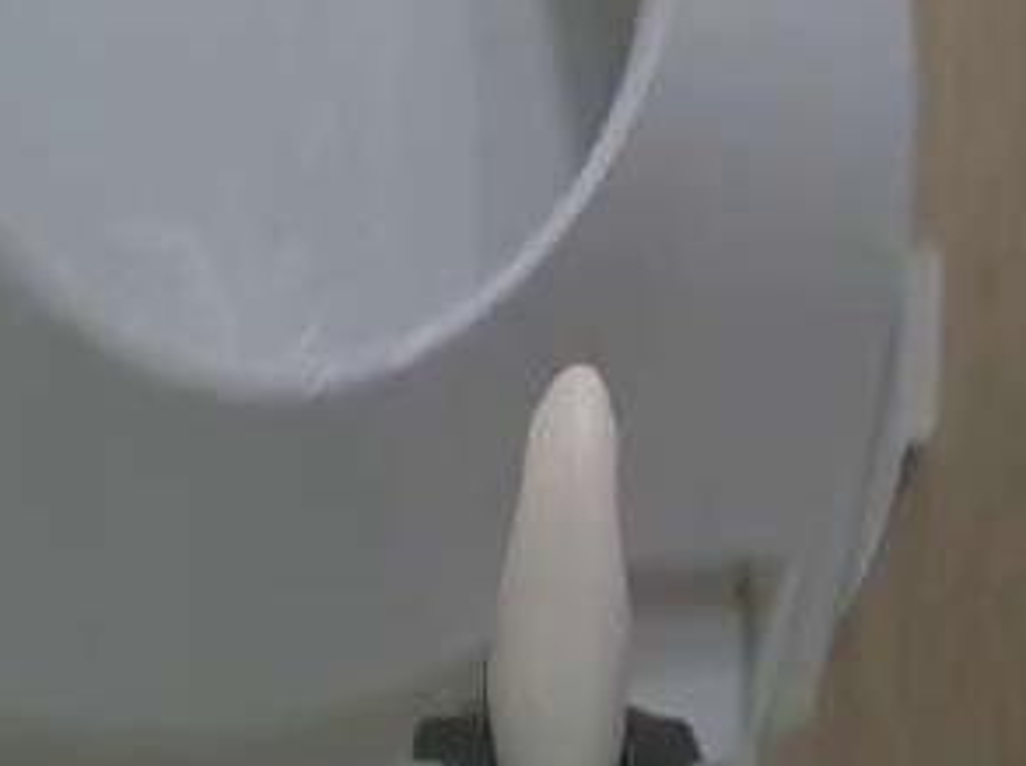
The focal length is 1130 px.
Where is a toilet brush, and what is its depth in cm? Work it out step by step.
Location: (569, 592)
Endpoints: (494, 621), (630, 629)
Size in pixels = sqrt((630 - 494)^2 + (629 - 621)^2) = 136 px
Physical size: about 2.2 cm
Distance = focal length * physical size / size in pixels = 1130 * 2.2 / 136 = 18.3 cm
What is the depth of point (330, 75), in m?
0.330
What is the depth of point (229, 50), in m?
0.316
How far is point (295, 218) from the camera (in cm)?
31.6
